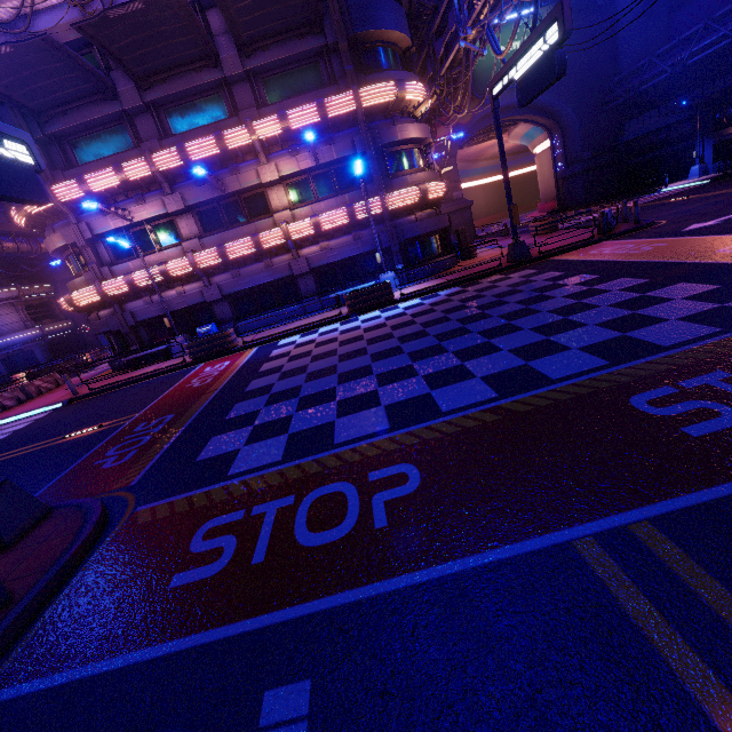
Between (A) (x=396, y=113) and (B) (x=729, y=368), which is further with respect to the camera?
(A) (x=396, y=113)

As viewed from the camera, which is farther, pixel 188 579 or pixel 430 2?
pixel 430 2

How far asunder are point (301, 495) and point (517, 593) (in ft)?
9.36

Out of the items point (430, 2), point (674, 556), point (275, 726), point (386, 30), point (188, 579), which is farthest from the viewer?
point (430, 2)

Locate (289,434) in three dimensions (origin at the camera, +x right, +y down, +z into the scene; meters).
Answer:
(-1.41, 1.26, 6.76)

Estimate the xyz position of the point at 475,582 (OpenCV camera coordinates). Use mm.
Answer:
(894, 1774, 2996)

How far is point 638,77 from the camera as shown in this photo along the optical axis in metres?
33.6

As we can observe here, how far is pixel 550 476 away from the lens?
387 cm

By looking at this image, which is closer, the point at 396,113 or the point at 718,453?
the point at 718,453

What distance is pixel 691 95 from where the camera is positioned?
30.2 metres

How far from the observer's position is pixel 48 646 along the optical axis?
12.0 feet

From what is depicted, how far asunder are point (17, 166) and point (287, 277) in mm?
12756

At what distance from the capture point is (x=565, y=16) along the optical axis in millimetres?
10078

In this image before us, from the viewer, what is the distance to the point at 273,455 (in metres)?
6.13

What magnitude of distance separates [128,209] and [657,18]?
4828 cm

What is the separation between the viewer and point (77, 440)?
10.5 m

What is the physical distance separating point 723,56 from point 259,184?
36.0 meters

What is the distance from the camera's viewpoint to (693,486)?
3250 millimetres

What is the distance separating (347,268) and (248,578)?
18.6 metres

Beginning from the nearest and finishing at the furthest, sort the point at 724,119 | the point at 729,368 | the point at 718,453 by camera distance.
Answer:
the point at 718,453 → the point at 729,368 → the point at 724,119

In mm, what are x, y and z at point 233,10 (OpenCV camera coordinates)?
(-5284, -14206, 14641)

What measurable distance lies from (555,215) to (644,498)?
45.9 m

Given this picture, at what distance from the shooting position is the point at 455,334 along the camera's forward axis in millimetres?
9602
